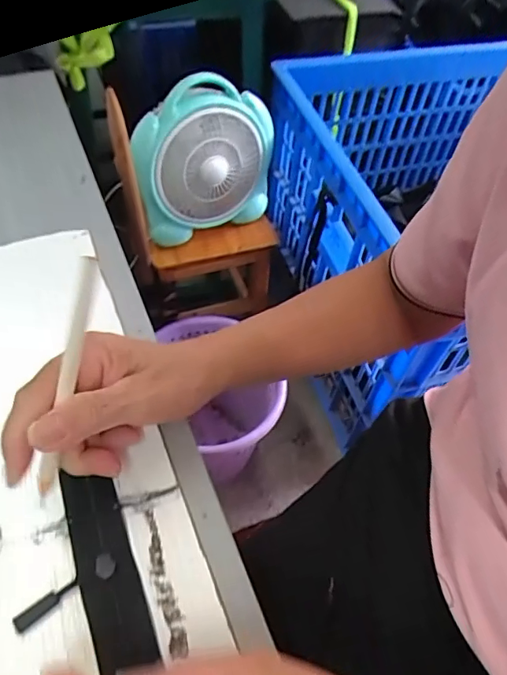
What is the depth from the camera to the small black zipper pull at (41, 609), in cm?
27.8
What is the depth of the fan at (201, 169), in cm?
82.9
